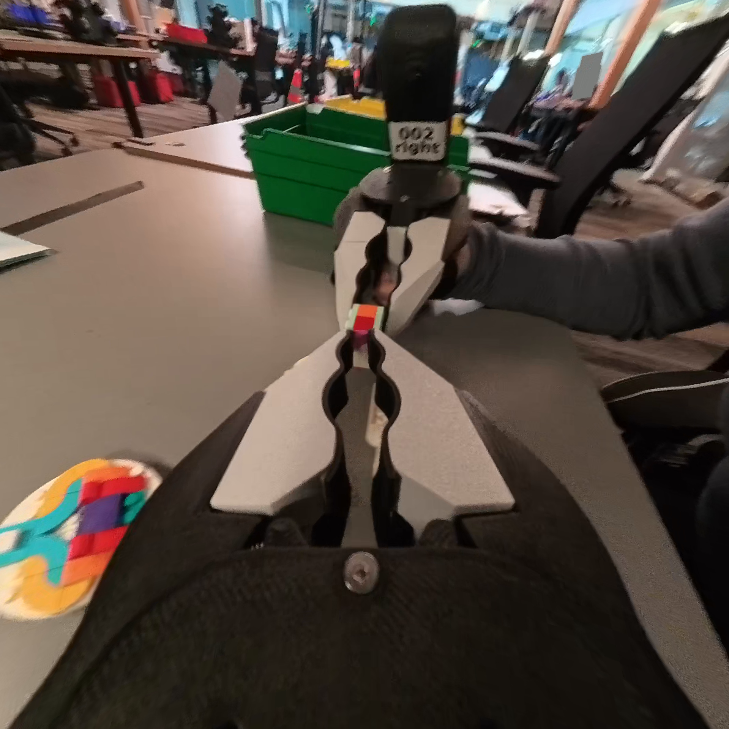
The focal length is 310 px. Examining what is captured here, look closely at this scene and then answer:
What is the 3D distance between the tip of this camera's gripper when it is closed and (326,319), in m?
0.139

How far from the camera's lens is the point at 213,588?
4.8cm

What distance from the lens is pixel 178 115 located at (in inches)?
161.06

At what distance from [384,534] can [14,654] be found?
0.150 metres

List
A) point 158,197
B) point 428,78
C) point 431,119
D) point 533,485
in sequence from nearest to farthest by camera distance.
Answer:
point 533,485
point 428,78
point 431,119
point 158,197

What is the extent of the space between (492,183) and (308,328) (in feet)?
2.351

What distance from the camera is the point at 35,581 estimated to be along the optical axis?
121 mm

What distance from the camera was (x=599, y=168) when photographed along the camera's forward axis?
785 mm

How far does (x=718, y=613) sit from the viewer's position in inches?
9.24

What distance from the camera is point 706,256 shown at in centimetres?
27.4

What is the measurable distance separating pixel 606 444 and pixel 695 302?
19.3cm

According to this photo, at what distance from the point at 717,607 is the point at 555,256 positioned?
12.43 inches

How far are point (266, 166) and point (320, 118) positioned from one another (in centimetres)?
20.2

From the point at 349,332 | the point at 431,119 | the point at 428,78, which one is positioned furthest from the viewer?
the point at 431,119

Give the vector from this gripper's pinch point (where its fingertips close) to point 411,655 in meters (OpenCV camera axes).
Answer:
(0.006, 0.055, -0.110)

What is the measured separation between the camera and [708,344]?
5.499 feet

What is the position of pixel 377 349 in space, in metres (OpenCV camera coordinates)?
(0.005, -0.006, 0.123)

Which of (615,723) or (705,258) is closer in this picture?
(615,723)

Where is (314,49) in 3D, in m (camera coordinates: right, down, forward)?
(-0.221, -1.400, 1.361)

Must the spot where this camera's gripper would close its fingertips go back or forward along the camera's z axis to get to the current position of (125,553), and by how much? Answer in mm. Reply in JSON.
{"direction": "back", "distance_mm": 96}

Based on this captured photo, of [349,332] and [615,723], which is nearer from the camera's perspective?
[615,723]

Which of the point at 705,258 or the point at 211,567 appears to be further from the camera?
the point at 705,258

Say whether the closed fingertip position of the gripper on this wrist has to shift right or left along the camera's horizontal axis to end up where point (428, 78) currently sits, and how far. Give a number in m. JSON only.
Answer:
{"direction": "right", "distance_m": 0.037}

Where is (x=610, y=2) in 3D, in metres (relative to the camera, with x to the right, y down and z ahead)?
(3.465, -5.103, 4.311)

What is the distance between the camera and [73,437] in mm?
176

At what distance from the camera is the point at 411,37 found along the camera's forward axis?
162 millimetres

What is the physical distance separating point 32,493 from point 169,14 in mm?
6876
